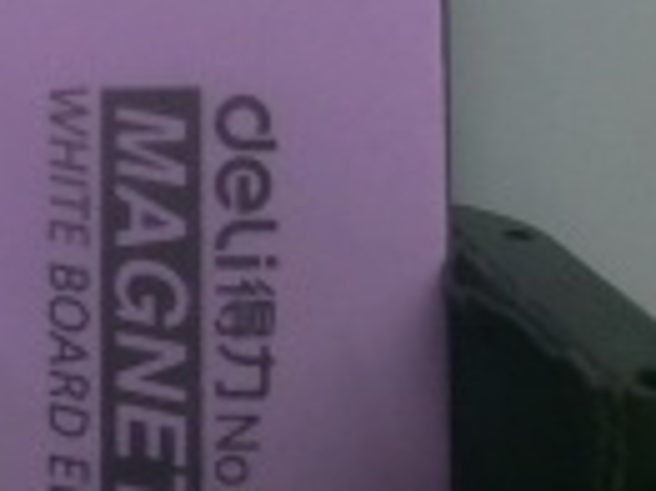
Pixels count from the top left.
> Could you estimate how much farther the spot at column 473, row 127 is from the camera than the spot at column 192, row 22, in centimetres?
3.9 centimeters.
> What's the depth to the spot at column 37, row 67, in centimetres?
8.7 centimeters.
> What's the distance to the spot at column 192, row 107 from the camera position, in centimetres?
8.9 centimeters.
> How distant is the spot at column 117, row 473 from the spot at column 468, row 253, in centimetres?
3.3 centimeters.
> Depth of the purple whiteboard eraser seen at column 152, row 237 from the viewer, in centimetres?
8.8 centimeters.
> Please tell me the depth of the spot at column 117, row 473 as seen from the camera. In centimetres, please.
8.8 centimeters.
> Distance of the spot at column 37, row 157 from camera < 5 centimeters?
No.
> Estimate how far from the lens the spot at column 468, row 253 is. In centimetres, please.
9.4 centimeters.
